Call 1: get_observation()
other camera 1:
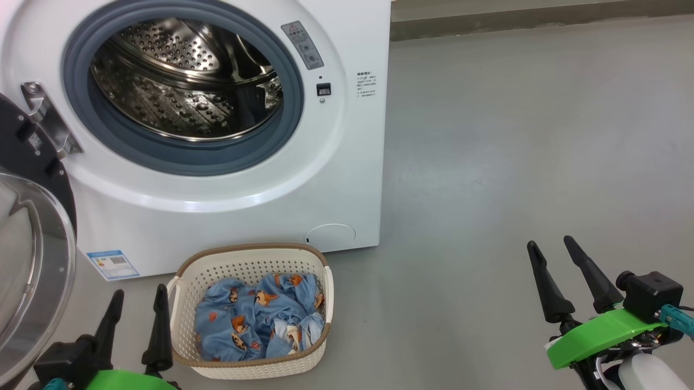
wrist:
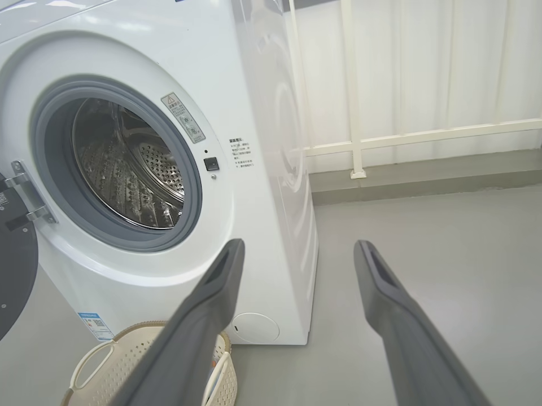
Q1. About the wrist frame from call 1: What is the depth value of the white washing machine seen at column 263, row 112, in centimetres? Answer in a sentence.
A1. The estimated depth of the white washing machine seen at column 263, row 112 from the camera is 44.8 cm.

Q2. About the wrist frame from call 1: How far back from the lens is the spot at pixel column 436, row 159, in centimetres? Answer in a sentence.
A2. Along the camera's viewing axis, the spot at pixel column 436, row 159 is 134.6 cm out.

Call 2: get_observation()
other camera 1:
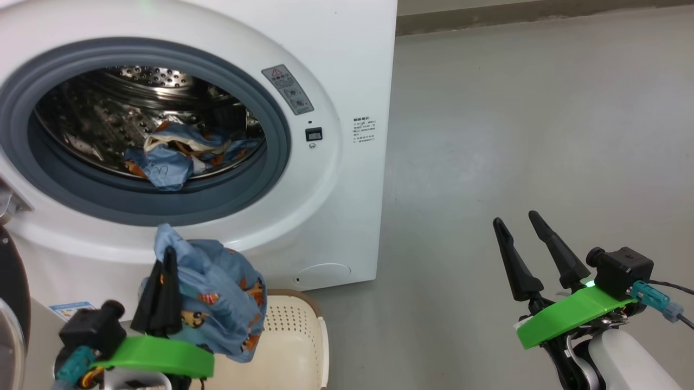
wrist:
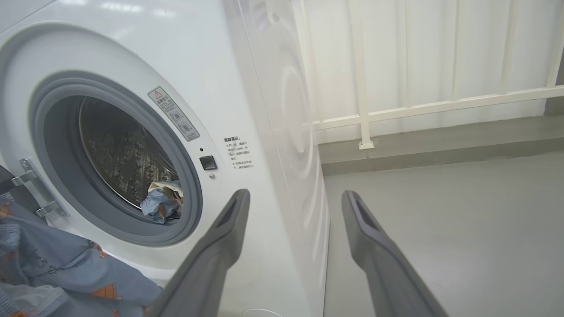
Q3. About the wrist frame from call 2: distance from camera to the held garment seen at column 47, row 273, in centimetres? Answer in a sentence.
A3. From the lens, the held garment seen at column 47, row 273 is about 26.0 cm away.

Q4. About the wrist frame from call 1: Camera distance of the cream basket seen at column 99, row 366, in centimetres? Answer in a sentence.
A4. The distance between the camera and the cream basket seen at column 99, row 366 comes out to 56.4 cm.

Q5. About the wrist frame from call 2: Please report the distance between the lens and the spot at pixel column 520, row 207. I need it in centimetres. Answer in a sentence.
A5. As far as I can tell, the spot at pixel column 520, row 207 is 69.3 cm from the camera.

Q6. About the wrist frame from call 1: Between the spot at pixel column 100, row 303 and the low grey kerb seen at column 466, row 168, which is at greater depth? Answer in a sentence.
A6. Of the spot at pixel column 100, row 303 and the low grey kerb seen at column 466, row 168, the one sitting further away is the low grey kerb seen at column 466, row 168.

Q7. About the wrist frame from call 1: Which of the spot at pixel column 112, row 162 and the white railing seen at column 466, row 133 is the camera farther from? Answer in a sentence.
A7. Of the pair the spot at pixel column 112, row 162 and the white railing seen at column 466, row 133, the one farther out is the white railing seen at column 466, row 133.

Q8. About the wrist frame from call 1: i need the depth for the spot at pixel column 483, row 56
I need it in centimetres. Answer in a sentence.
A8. The camera is separated from the spot at pixel column 483, row 56 by 106.8 cm.

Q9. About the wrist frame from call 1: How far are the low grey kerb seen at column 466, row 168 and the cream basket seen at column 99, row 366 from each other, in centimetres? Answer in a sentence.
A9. The real-world distance between the low grey kerb seen at column 466, row 168 and the cream basket seen at column 99, row 366 is approximately 145.7 cm.

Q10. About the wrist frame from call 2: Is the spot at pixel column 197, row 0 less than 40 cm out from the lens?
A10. yep

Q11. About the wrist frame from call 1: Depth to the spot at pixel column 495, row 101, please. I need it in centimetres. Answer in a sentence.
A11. The spot at pixel column 495, row 101 sits 108.6 cm from the camera.

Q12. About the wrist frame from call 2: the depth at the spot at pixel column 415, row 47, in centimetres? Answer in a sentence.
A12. From the lens, the spot at pixel column 415, row 47 is about 103.5 cm away.

